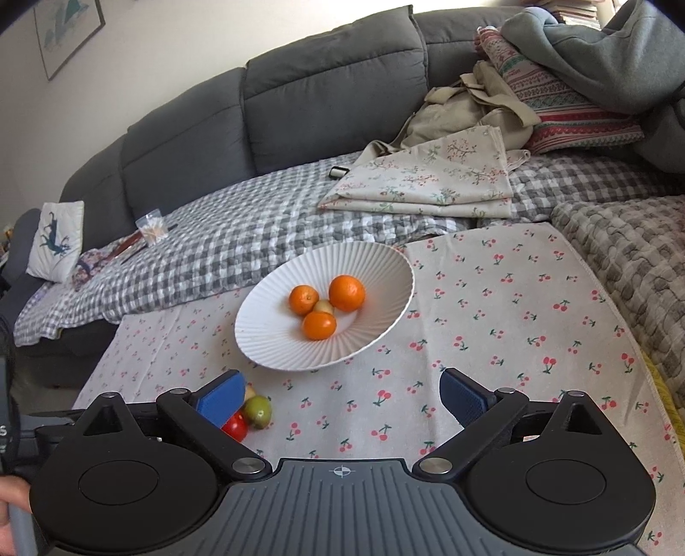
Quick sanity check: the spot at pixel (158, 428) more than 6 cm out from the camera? yes
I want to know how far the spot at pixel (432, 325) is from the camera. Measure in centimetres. 33.0 cm
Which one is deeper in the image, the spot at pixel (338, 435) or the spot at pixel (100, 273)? the spot at pixel (100, 273)
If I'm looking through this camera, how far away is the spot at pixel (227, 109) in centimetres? 87.9 cm
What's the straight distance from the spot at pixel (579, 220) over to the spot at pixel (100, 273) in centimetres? 114.5 cm
